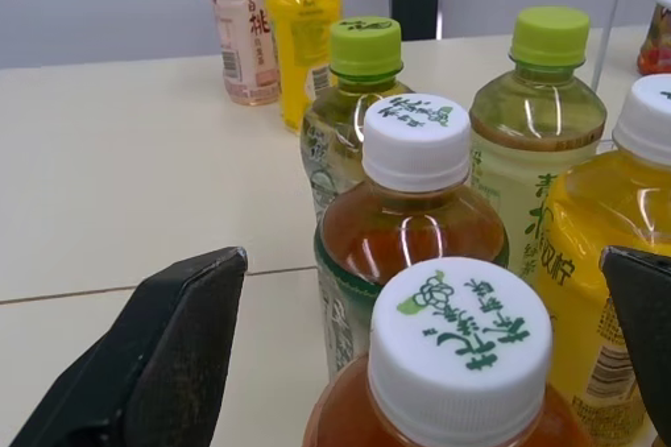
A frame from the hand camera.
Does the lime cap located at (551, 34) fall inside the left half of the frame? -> No
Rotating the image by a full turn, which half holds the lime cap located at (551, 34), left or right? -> Right
